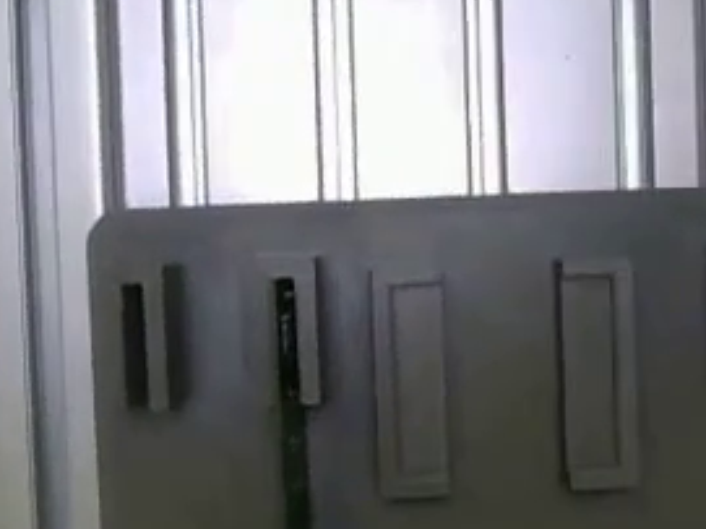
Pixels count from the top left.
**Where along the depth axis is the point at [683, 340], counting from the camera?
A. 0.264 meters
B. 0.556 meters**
A. 0.264 meters

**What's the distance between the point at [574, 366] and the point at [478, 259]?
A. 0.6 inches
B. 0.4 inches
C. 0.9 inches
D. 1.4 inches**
D. 1.4 inches

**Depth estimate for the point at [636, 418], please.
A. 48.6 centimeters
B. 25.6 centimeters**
B. 25.6 centimeters

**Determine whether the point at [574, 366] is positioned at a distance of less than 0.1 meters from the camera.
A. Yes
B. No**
B. No

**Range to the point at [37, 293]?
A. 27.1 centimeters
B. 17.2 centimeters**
A. 27.1 centimeters

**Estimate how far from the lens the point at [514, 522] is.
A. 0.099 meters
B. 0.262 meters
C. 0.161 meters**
B. 0.262 meters

